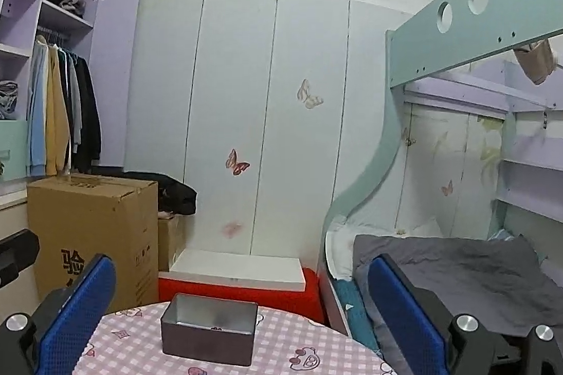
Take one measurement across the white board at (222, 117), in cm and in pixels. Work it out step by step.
True span ~ 38.6 cm
Endpoints: (190, 114), (264, 123)
Span in pixels = sqrt((264 - 190)**2 + (123 - 114)**2) = 75 px
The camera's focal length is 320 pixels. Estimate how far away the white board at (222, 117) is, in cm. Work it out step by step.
Distance from the camera = focal length * true span / span in pixels = 320 * 38.6 / 75 = 164.7 cm
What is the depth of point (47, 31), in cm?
132.7
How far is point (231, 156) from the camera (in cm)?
164.3
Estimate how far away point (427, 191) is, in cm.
156.1
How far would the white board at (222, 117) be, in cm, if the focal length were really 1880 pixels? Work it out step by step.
Distance from the camera = focal length * true span / span in pixels = 1880 * 38.6 / 75 = 967.6 cm
